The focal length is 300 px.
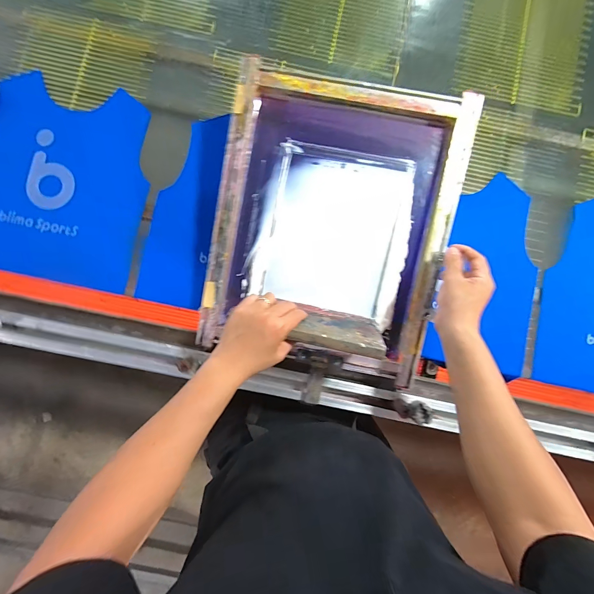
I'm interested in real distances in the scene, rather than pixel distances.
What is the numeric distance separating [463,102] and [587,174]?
352mm

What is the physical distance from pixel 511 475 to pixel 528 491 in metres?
0.019

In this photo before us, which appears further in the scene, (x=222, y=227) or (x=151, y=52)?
(x=151, y=52)

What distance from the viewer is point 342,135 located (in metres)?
0.520

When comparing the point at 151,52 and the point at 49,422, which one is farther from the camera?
the point at 49,422

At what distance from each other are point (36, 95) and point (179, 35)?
0.312 m

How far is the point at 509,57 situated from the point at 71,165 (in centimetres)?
91.6

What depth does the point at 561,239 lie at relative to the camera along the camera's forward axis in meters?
0.618

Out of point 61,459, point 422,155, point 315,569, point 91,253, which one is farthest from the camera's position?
point 61,459

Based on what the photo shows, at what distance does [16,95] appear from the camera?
23.56 inches

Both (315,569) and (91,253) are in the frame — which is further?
(91,253)

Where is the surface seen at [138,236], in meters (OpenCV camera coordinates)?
(-0.305, -0.117, 0.575)

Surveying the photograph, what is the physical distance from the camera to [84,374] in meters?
1.298

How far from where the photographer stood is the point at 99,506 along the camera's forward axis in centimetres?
28.2

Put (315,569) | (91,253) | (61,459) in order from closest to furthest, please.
(315,569) < (91,253) < (61,459)

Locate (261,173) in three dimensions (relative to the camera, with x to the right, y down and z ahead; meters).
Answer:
(-0.063, -0.221, 0.535)

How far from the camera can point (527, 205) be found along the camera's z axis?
585 millimetres

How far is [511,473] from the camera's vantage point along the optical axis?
342 mm

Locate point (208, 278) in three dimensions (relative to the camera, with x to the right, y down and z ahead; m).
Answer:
(-0.158, -0.034, 0.536)

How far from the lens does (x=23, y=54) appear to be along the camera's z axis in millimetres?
600

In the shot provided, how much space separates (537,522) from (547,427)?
0.434m

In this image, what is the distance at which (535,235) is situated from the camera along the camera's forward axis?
595 millimetres

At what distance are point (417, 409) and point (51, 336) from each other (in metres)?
0.688
